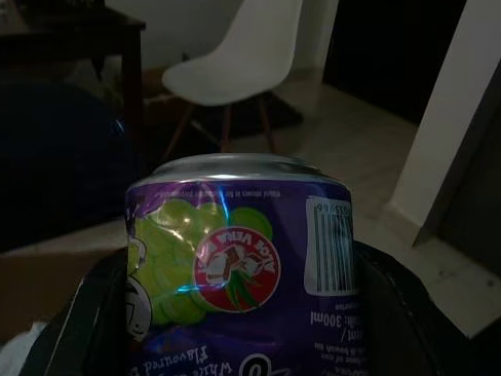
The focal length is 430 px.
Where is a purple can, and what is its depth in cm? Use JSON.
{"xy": [248, 355], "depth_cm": 7.9}
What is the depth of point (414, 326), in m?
0.072
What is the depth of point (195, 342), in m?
0.080
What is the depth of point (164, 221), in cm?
8.6
